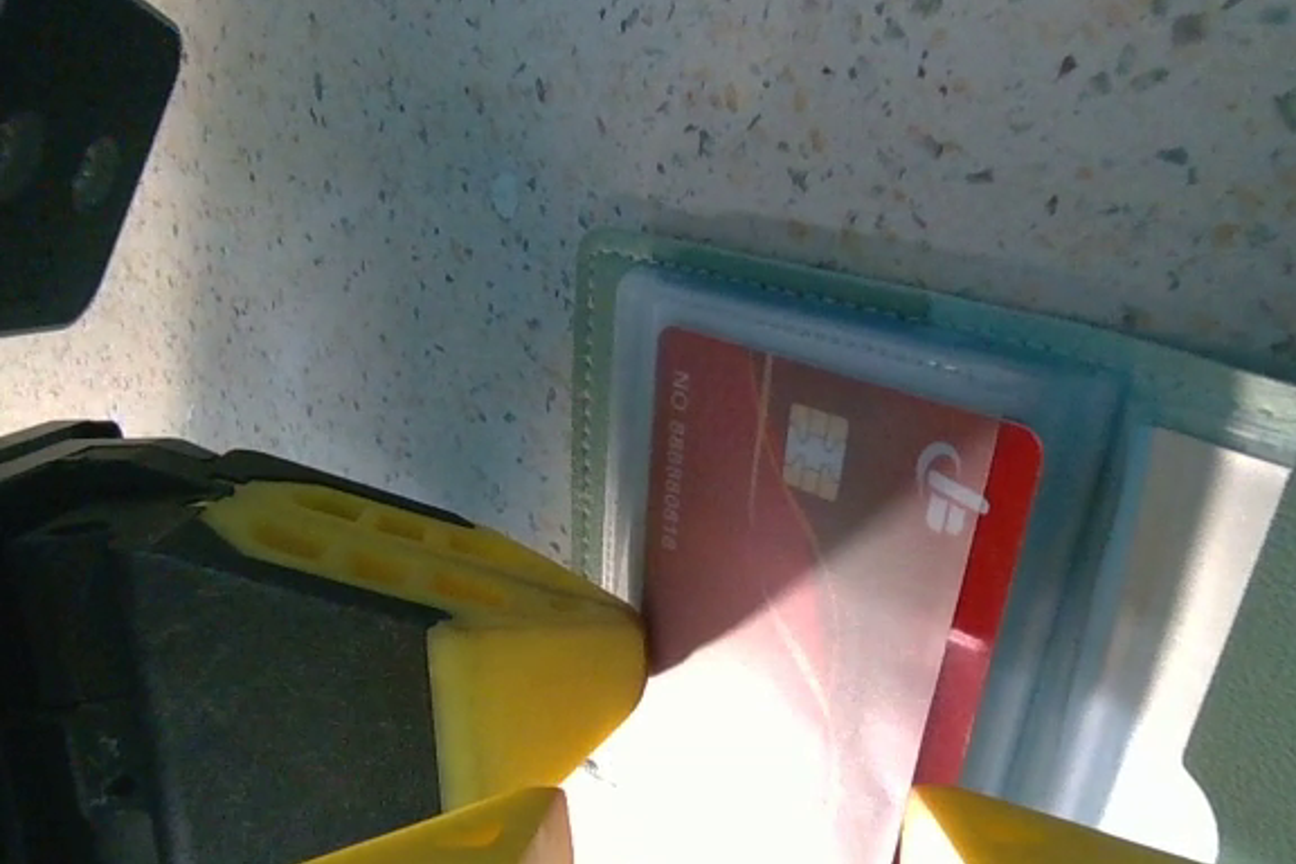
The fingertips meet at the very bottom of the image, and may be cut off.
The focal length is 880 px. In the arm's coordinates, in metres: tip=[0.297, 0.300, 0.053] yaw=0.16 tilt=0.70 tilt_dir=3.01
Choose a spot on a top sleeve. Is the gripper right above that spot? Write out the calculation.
Top sleeve: at (788, 541)
Where the gripper would land: (879, 718)
Gap right in the image: about -0.014 m
Gap up in the image: about 0.022 m
Image right, in the arm's axes = (cos(yaw), sin(yaw)) = (cos(0.16), sin(0.16)) = (0.987, 0.159)
Image up, in the arm's axes = (-sin(yaw), cos(yaw)) = (-0.159, 0.987)
Move = gap right * image right + gap up * image up = -0.014 * (0.987, 0.159) + 0.022 * (-0.159, 0.987) = (-0.017, 0.019) m
Target = tip + move = (0.297, 0.300) + (-0.017, 0.019) = (0.280, 0.319) m
Distance to move = sqrt((-0.017)^2 + 0.019^2) = 0.025 m
Lined up (within 0.02 m)? 0.025 >= 0.02, so no
